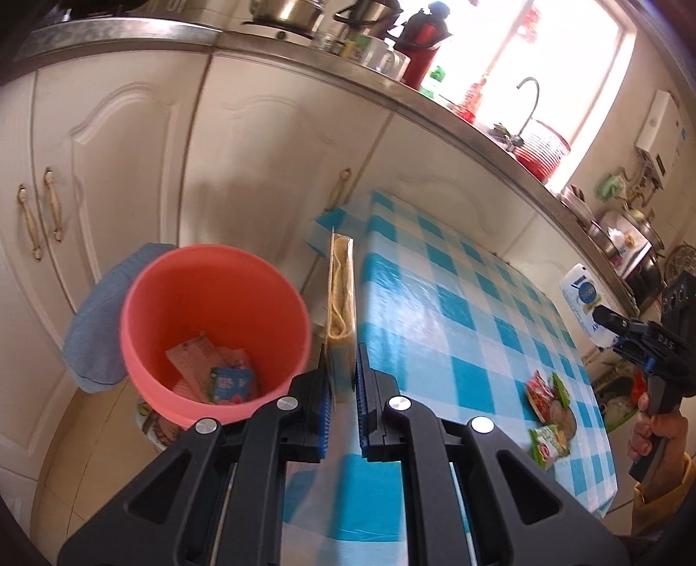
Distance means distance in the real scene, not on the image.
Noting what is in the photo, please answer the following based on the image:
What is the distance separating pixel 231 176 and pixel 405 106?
0.413 metres

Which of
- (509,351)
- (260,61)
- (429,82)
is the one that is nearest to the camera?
(509,351)

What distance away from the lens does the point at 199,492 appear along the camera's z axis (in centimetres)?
4.1

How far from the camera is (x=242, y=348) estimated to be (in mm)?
431

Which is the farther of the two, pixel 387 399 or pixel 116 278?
pixel 116 278

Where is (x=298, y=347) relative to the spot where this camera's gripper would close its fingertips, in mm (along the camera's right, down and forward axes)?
(-51, 36, 163)

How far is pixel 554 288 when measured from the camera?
0.613 metres

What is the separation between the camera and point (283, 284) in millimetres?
330

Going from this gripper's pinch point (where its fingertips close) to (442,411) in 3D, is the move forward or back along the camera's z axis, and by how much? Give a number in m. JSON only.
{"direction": "forward", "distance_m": 0.057}

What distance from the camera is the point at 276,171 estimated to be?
0.539 metres

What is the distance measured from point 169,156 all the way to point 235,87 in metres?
0.215

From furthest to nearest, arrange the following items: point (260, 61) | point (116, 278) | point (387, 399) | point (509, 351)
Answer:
point (260, 61) > point (509, 351) > point (116, 278) > point (387, 399)

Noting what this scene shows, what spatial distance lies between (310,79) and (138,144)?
0.358m

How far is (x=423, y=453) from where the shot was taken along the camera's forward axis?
56 millimetres

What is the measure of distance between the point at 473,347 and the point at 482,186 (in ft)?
1.279

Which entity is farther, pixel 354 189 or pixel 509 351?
pixel 354 189

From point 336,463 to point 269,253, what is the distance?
1.994 ft

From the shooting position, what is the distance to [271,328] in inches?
14.41

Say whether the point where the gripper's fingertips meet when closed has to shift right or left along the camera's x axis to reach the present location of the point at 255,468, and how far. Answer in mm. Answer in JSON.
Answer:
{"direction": "left", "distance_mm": 21}

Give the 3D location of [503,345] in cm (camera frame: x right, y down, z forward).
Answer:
(21.2, 8.0, 30.3)

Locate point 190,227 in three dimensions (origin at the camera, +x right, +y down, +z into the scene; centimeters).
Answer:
(-43.5, -16.3, 66.0)

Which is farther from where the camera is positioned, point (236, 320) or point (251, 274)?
point (236, 320)

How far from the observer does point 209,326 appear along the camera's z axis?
0.402m

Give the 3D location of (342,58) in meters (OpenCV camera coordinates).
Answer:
(-0.002, -0.408, 0.356)

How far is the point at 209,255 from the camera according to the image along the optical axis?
1.030ft

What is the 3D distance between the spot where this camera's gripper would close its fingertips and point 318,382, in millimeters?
38

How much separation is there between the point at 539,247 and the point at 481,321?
1.368 ft
